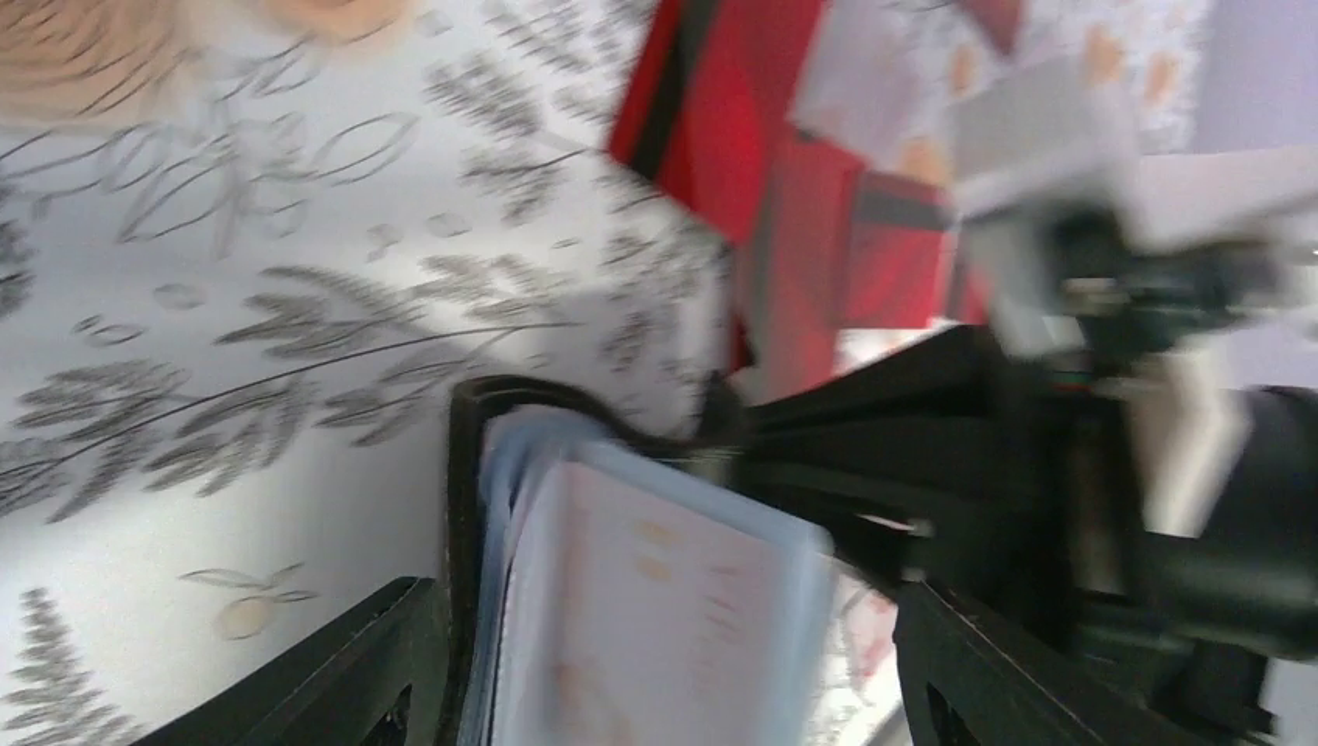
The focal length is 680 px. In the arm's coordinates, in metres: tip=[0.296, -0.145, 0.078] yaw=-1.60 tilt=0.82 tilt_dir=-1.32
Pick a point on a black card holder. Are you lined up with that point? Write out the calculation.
Black card holder: pixel (487, 397)
Spot straight below the gripper: (444, 485)
Gap right in the image ≈ 0.011 m
Gap up in the image ≈ 0.017 m
Image right, in the arm's axes = (cos(yaw), sin(yaw)) = (cos(-1.60), sin(-1.60)) = (-0.029, -1.000)
Image up, in the arm's axes = (-sin(yaw), cos(yaw)) = (1.000, -0.029)
Move = gap right * image right + gap up * image up = 0.011 * (-0.029, -1.000) + 0.017 * (1.000, -0.029) = (0.017, -0.011) m
New position = tip + move = (0.296, -0.145) + (0.017, -0.011) = (0.313, -0.156) m
Length of the move = sqrt(0.017^2 + (-0.011)^2) = 0.02025 m
Lined up (within 0.02 m)? 0.02025 >= 0.02, so no
